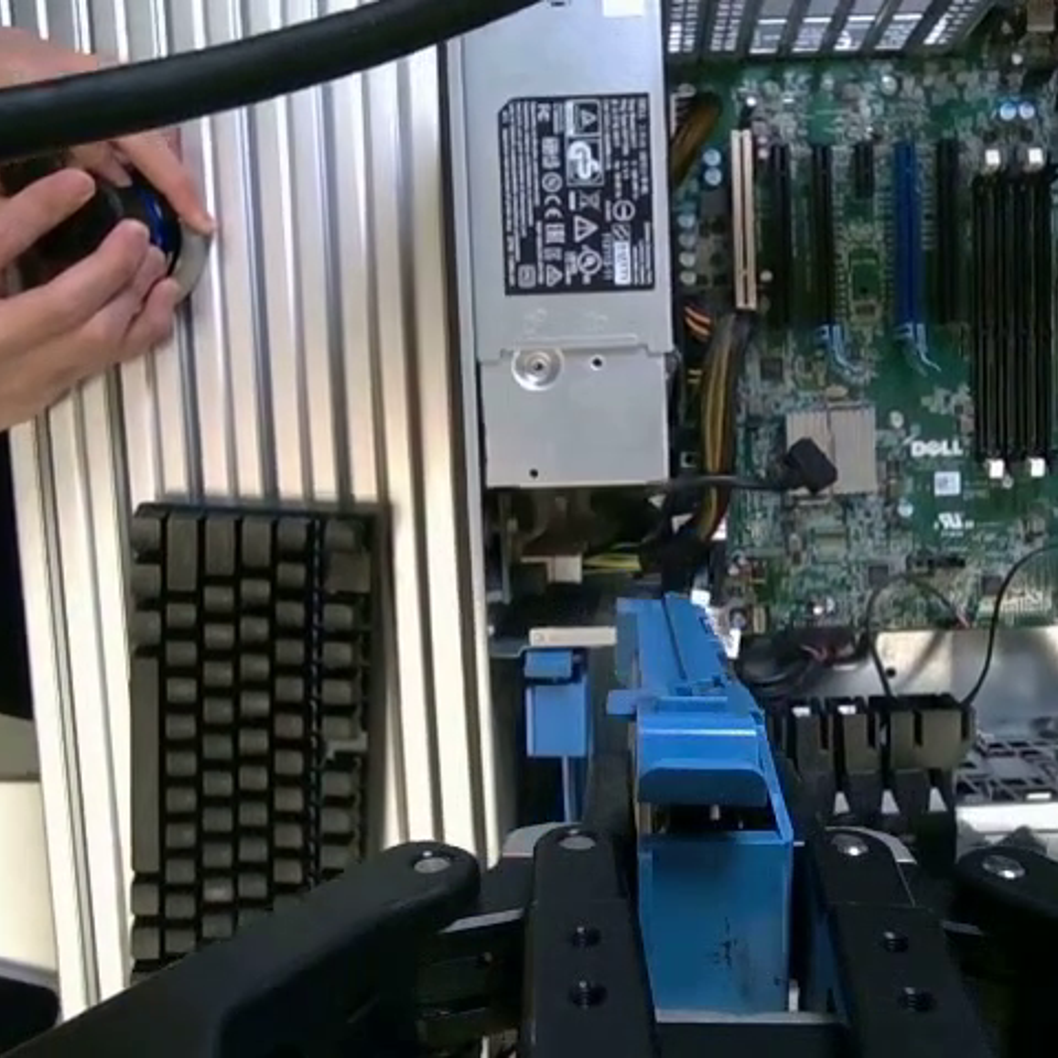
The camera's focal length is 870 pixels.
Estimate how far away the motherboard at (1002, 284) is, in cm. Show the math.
True size ≈ 28.7 cm
Opposite edges: (995, 50), (1013, 618)
Size in the image = √((1013 − 995)² + (618 − 50)²) = 568 px
Depth = focal length × true size ÷ size in the image = 870 × 28.7 ÷ 568 = 44.0 cm
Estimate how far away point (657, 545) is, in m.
0.382
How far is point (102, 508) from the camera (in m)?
0.470
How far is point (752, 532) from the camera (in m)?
0.449
